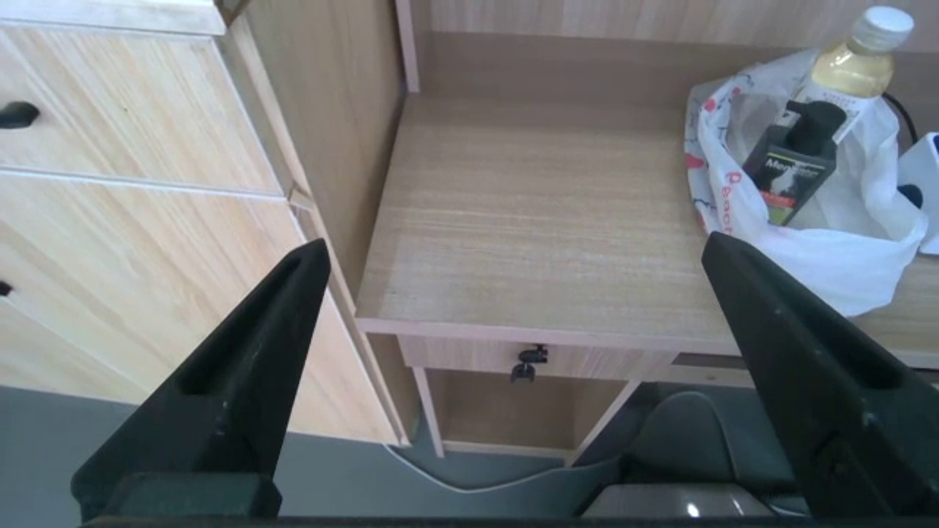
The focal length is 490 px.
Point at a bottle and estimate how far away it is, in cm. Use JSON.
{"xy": [845, 81], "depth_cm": 43.6}
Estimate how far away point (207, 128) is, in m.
0.321
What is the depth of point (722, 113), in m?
0.546
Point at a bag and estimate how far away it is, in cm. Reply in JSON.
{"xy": [845, 247], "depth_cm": 38.3}
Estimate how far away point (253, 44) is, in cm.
28.6
